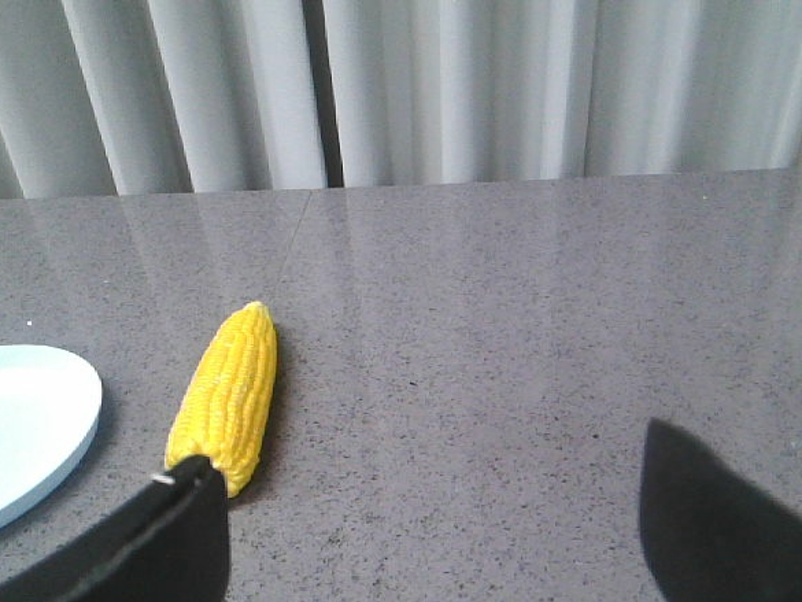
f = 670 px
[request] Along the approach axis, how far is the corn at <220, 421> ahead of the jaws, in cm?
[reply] Around 22.7 centimeters.
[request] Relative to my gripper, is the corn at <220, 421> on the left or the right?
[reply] Left.
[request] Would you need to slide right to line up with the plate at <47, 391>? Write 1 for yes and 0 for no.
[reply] 0
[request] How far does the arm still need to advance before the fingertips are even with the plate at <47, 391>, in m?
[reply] Around 0.316 meters.
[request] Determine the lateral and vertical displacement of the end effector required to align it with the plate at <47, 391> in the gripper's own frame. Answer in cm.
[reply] 26.3 centimeters to the left, then 14.2 centimeters down.
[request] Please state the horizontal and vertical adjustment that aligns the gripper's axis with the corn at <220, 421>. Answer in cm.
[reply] 11.7 centimeters to the left, then 11.4 centimeters down.
